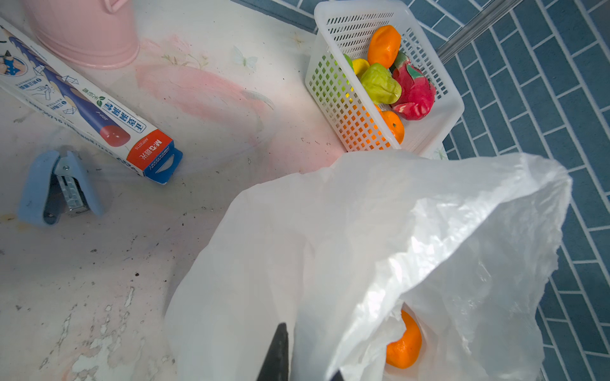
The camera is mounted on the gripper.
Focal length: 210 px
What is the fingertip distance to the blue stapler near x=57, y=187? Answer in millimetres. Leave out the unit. 248
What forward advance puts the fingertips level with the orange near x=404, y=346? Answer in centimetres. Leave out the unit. 10.2
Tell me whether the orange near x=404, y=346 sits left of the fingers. Nope
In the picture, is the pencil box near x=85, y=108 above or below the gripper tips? Above
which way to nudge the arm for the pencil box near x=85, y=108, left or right left
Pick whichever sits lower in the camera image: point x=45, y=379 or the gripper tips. Point x=45, y=379
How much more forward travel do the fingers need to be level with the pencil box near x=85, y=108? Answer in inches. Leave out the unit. 6.7
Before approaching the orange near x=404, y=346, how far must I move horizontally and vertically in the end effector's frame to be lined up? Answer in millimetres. 134 to the right / 184 down
